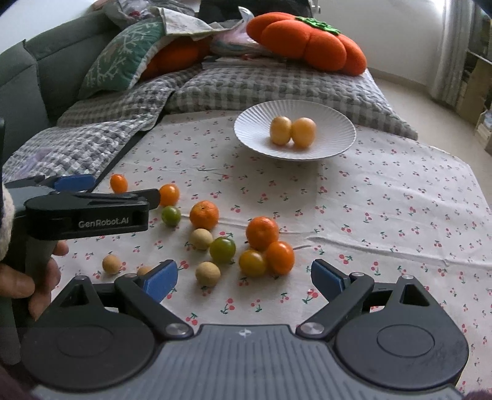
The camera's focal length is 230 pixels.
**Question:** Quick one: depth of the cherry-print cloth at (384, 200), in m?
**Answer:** About 0.304 metres.

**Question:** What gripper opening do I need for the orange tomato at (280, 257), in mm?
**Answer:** 31 millimetres, roughly.

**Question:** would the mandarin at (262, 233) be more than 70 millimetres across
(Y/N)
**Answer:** N.

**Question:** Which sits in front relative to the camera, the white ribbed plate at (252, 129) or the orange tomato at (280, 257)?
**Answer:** The orange tomato is nearer the lens.

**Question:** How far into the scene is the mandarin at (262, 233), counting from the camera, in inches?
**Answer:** I'd say 9.9 inches.

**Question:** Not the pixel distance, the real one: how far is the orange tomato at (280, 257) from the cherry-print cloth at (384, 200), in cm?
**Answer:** About 20.2 centimetres apart.

